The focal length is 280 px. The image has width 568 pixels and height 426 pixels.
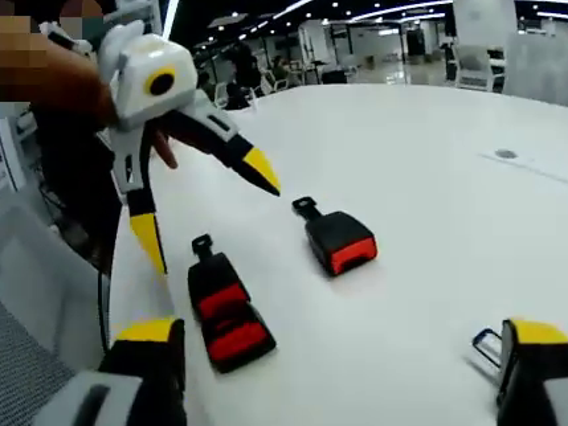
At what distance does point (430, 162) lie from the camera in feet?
1.29

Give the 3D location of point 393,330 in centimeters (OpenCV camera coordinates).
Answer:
(7.8, 8.8, 18.2)

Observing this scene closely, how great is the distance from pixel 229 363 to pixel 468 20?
5673mm

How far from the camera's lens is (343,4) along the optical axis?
5.11m

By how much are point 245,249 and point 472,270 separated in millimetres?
239

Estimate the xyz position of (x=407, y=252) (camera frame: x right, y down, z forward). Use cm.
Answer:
(11.6, 3.9, 24.7)

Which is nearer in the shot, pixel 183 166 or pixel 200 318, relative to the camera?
pixel 200 318

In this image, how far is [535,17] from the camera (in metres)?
2.87

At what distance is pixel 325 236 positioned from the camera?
25.7 centimetres

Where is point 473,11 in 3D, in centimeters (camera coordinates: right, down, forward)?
(314.8, -360.1, 309.4)

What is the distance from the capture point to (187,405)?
16.7cm

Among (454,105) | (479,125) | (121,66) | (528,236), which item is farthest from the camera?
(454,105)

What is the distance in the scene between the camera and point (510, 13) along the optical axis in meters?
2.67

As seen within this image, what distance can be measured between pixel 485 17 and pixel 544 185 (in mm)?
5284

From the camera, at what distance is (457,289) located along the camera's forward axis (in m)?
0.19

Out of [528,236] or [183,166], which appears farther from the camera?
[183,166]

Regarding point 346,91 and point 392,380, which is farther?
point 346,91

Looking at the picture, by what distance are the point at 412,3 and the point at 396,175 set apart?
668.4 cm

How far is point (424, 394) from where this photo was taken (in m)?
0.13

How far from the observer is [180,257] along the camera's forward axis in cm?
34.1

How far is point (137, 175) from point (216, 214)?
0.20m

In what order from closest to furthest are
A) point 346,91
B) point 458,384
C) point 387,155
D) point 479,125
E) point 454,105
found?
point 458,384 < point 387,155 < point 479,125 < point 454,105 < point 346,91

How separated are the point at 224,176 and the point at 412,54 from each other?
6348mm
